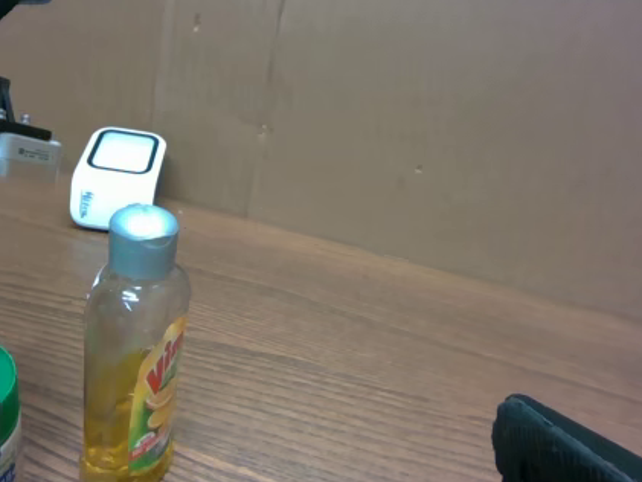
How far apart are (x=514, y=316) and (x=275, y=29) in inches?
16.46

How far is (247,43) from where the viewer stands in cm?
57.1

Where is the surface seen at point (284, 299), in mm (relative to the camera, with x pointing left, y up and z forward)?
(37, -58, 491)

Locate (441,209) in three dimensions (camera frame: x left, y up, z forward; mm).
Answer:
(-142, 38, 615)

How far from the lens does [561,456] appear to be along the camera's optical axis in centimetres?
8.0

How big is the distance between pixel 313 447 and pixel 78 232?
350mm

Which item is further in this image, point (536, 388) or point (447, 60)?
point (447, 60)

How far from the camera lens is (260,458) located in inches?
12.32

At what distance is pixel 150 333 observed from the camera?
8.55 inches

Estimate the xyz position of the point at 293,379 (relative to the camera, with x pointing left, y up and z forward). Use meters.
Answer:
(0.022, -0.108, 0.390)

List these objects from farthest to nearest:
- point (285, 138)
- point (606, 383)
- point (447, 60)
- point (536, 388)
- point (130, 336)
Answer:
point (285, 138), point (447, 60), point (606, 383), point (536, 388), point (130, 336)

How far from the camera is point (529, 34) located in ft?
1.744

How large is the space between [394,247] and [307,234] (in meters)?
0.111

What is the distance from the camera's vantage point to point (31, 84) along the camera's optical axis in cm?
63.3

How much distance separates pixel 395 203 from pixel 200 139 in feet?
0.850

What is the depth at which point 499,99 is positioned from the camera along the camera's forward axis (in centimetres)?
55.9

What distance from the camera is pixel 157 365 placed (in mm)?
226

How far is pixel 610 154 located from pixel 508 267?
0.532 ft

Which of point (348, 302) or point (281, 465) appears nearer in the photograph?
point (281, 465)

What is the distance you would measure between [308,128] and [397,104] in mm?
105

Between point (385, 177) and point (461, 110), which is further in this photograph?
point (385, 177)

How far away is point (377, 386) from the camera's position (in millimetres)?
406

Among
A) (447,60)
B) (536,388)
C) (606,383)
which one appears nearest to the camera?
(536,388)
